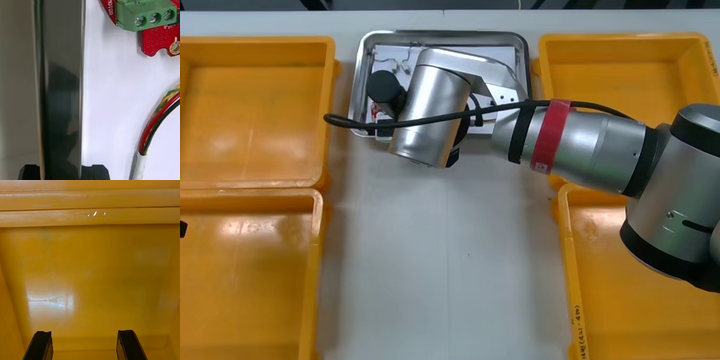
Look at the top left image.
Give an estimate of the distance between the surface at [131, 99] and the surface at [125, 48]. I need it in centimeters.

3.1 cm

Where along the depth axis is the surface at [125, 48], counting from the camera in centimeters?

12.9 cm

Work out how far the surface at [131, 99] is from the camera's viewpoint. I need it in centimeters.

14.7 cm

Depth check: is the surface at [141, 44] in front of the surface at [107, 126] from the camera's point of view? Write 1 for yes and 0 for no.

1

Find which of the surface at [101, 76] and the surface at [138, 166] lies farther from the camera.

The surface at [138, 166]

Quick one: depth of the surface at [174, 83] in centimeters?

15.5 cm

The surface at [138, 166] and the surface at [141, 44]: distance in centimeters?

8.3 cm

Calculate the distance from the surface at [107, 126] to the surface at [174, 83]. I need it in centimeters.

4.6 cm

